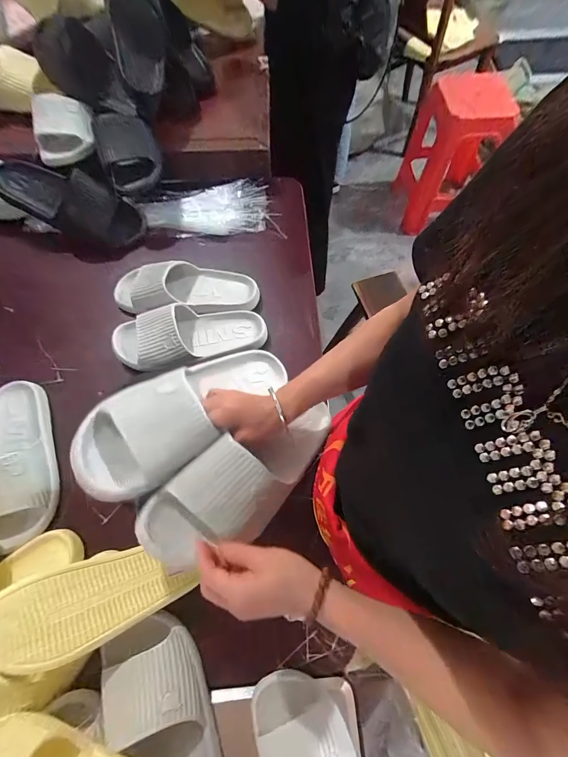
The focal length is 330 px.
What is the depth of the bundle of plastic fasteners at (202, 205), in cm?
71.4
